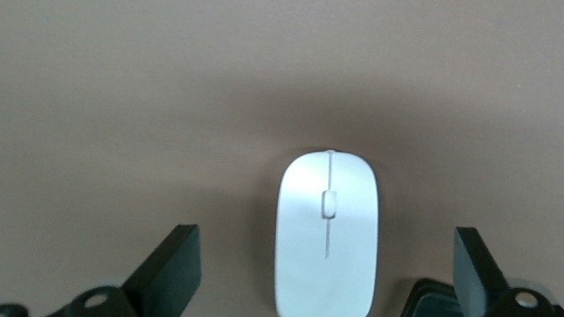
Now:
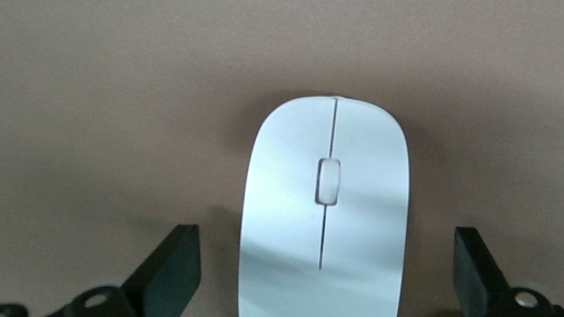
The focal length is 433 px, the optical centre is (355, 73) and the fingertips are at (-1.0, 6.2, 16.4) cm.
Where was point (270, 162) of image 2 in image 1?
[292, 195]
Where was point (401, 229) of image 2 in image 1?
[375, 230]
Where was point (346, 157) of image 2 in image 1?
[339, 189]
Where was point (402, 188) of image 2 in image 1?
[373, 206]
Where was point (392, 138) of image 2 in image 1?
[366, 176]
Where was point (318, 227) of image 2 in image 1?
[324, 232]
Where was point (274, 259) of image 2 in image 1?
[296, 255]
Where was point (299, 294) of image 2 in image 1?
[314, 276]
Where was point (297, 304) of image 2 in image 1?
[312, 281]
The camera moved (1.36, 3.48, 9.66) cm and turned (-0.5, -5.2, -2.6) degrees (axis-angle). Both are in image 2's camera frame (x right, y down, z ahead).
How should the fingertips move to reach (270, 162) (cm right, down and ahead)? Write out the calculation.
Same point in image 1: (292, 195)
Lens distortion: small
Corrected for the turn = (292, 195) rotated by (0.5, 5.2, 2.6) degrees = (327, 188)
Disparity in x = 327 - 270 = 57 px
Pixels from centre = 327 - 355 = -28 px
Depth = (focal length × move right - pixels from centre × move ahead) / disparity = (433 × 1.36 - (-28) × 9.66) / 57 = (588.88 - (-270.48)) / 57 = 859.36 / 57 = 15.1 cm
Right of the camera = (x - centre x) × depth / focal length = (270 - 355) × 15.1 / 433 = -3.0 cm
Down from the camera = (y - centre y) × depth / focal length = (162 - 73) × 15.1 / 433 = 3.1 cm
Offset = (right, down, depth) - fingertips = (-3.0, 3.1, 15.1) - (-1.0, 6.2, 16.4) = (-2.0, -3.1, -1.3) cm
If I closed now, would that point be between the fingertips? no
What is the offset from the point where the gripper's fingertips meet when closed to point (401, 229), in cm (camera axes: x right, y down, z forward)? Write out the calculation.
Same point in image 1: (375, 230)
Lens distortion: small
Corrected for the turn = (375, 230) rotated by (0.5, 5.2, 2.6) degrees = (407, 229)
Disparity in x = 407 - 401 = 6 px, too small to triangulate
Depth by eye ≈ 15.1 cm
Right of the camera = (x - centre x) × depth / focal length = (401 - 355) × 15.1 / 433 = 1.6 cm
Down from the camera = (y - centre y) × depth / focal length = (229 - 73) × 15.1 / 433 = 5.4 cm
Offset = (right, down, depth) - fingertips = (1.6, 5.4, 15.1) - (-1.0, 6.2, 16.4) = (2.6, -0.8, -1.3) cm
If I closed now, would that point be between the fingertips? maybe
